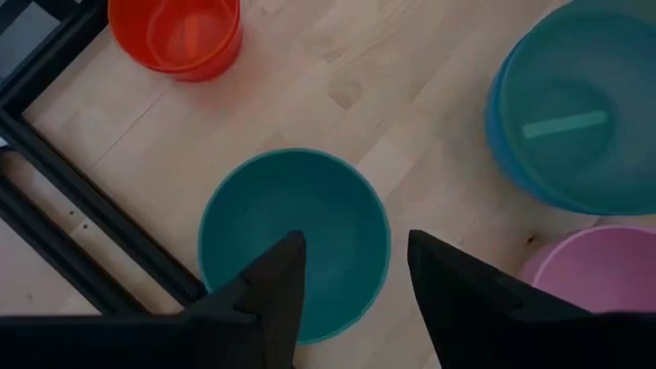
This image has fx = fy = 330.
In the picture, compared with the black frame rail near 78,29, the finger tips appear lower.
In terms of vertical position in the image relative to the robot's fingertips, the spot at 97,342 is further down.
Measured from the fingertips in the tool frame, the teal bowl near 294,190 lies 1.7in to the left, 2.0in down and 7.4in forward.
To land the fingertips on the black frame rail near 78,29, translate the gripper 10.6in to the left, 3.7in up and 10.8in forward.
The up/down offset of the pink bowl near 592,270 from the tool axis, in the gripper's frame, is 4.7in down.
